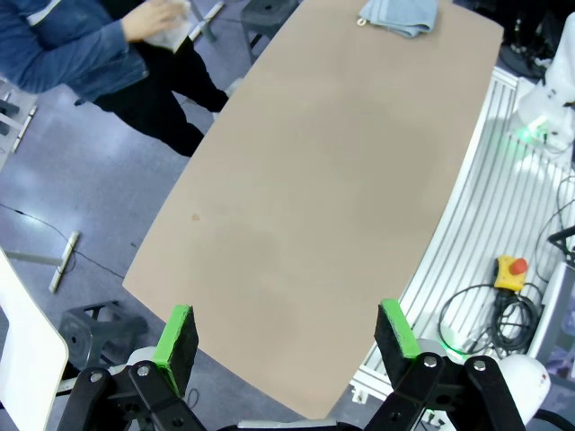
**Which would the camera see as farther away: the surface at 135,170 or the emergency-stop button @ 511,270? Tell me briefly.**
The surface at 135,170 is further away.

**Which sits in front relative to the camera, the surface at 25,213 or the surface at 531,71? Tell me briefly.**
That would be the surface at 531,71.

